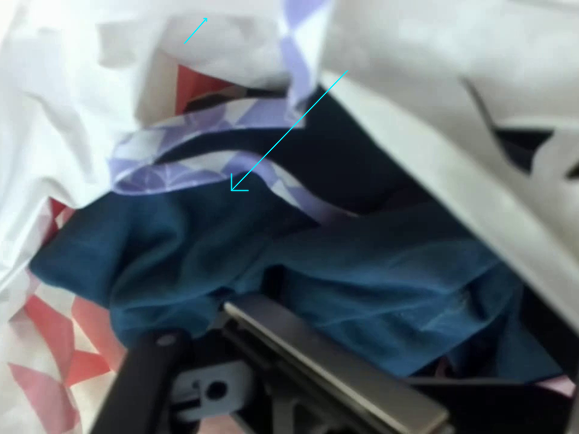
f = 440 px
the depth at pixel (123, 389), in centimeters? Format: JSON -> {"estimate_cm": 8.7}
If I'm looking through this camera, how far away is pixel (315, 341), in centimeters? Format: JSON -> {"estimate_cm": 9.5}
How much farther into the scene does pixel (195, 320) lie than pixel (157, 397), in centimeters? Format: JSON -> {"estimate_cm": 8.7}
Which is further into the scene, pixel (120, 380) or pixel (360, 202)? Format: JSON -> {"estimate": "pixel (360, 202)"}
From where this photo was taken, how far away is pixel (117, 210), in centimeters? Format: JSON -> {"estimate_cm": 17.8}
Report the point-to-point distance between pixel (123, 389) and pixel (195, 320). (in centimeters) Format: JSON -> {"estimate_cm": 8.4}
